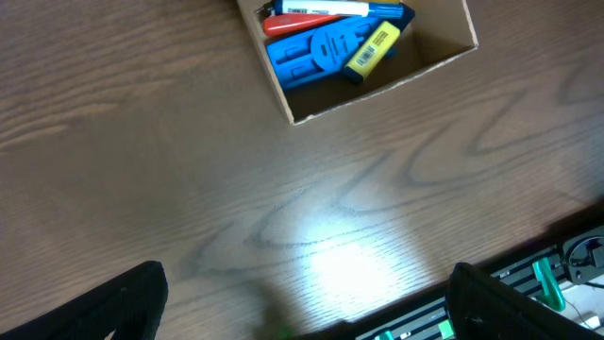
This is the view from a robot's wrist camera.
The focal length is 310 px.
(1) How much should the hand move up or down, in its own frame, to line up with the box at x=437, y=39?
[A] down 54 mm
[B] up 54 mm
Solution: B
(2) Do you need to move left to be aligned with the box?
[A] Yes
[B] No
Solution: B
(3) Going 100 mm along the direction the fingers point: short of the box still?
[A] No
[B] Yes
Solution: B
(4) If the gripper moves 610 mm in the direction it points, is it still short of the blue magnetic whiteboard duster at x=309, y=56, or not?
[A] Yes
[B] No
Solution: B
